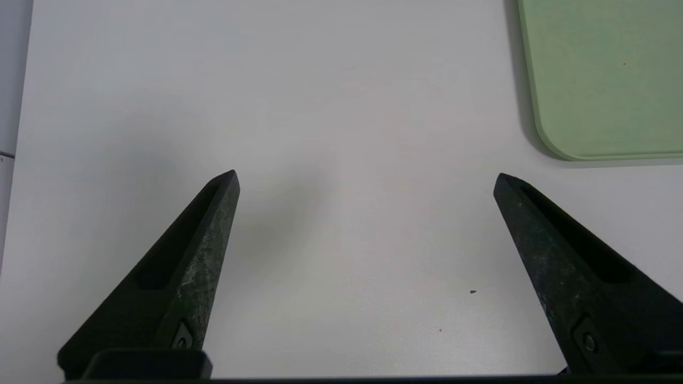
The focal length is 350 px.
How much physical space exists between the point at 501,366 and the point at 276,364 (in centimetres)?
16.4

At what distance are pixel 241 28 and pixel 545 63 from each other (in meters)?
0.263

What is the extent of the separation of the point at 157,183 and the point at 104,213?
1.84 inches

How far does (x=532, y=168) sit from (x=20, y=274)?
0.409m

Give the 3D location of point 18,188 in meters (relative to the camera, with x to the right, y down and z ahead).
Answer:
(-0.259, -0.005, 0.273)

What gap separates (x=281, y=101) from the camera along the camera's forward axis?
28.7 centimetres

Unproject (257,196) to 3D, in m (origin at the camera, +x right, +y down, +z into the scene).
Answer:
(-0.066, 0.002, 0.272)

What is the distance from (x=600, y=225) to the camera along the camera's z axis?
26.7 cm

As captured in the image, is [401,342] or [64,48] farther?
[64,48]

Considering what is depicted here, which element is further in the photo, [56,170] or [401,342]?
[56,170]

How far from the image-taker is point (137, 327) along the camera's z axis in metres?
0.066

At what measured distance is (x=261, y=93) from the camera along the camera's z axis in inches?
11.34

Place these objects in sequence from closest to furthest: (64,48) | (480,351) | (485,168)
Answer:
(480,351), (485,168), (64,48)

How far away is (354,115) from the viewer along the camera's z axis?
11.19 inches

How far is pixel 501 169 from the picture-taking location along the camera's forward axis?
0.275 m

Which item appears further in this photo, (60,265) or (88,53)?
(88,53)

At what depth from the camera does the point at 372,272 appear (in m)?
0.261

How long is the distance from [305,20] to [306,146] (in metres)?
0.116

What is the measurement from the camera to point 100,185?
10.78 inches

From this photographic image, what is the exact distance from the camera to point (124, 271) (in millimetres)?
261

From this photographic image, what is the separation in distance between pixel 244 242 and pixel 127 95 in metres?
0.162

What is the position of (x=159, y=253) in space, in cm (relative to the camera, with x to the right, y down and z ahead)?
(-4.5, 1.5, 8.5)

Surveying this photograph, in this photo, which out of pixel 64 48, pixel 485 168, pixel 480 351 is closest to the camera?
pixel 480 351
